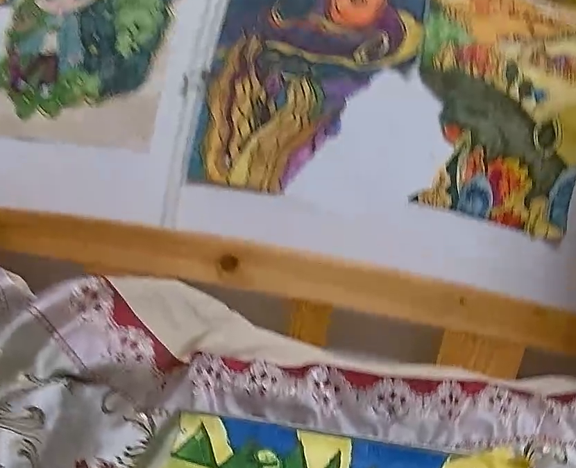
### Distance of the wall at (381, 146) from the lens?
Approximately 0.663 metres.

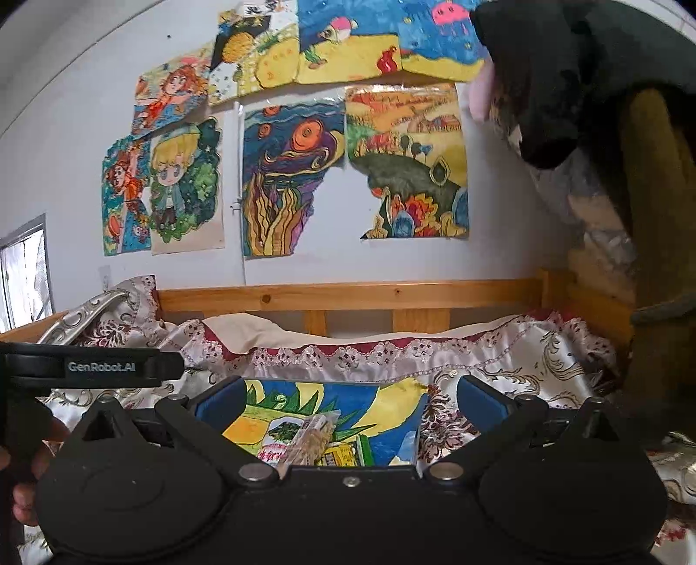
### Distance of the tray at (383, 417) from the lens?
Approximately 0.484 metres.

